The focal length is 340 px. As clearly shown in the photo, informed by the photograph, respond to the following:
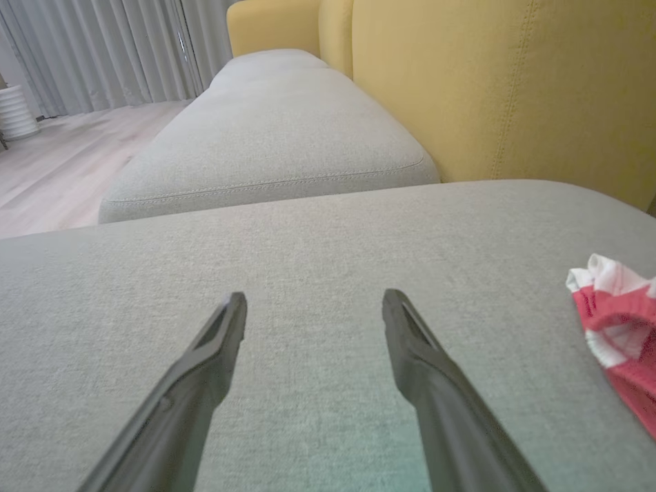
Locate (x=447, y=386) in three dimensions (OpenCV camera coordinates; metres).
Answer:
(0.025, 0.030, 0.071)

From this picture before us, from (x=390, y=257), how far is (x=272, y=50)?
260.6cm

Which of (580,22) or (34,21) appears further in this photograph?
(34,21)

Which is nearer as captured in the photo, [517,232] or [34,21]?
[517,232]

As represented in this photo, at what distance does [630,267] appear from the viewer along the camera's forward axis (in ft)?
0.768

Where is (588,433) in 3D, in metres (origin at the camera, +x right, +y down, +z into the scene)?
(0.109, 0.078, 0.138)

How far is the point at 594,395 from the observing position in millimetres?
153

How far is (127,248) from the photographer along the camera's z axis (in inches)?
11.06

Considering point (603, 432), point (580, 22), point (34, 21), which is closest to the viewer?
point (603, 432)

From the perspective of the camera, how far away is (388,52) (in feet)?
2.949

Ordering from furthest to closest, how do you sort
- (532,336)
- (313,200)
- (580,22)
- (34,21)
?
(34,21) → (580,22) → (313,200) → (532,336)

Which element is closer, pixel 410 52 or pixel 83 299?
pixel 83 299

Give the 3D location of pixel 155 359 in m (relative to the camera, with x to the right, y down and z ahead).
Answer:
(-0.092, 0.061, 0.172)

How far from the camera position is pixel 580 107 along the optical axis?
1.465 feet

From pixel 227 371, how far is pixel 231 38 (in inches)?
113.78

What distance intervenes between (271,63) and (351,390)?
168.4 cm

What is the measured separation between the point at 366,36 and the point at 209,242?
3.542 ft

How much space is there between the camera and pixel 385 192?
0.367m

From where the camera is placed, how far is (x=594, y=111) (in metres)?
0.450

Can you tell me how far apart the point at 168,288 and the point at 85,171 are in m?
1.920

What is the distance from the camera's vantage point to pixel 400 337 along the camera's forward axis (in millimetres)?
87

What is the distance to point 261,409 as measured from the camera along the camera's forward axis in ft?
0.486

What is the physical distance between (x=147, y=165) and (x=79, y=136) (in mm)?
2468
